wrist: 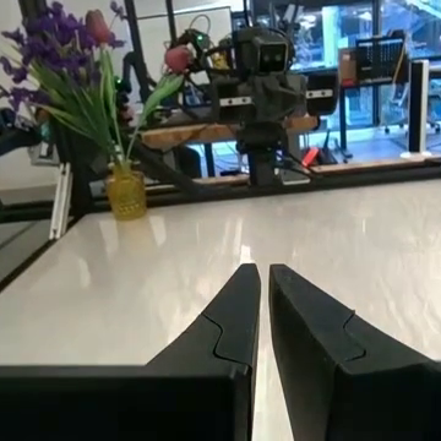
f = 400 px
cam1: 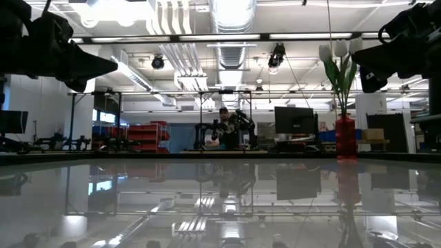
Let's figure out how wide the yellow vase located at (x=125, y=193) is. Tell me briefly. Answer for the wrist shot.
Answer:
Maybe 69 mm.
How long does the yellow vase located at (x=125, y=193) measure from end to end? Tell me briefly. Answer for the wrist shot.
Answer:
close to 113 mm
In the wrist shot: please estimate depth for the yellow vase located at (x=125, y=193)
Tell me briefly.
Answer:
The camera is 714 mm from the yellow vase located at (x=125, y=193).
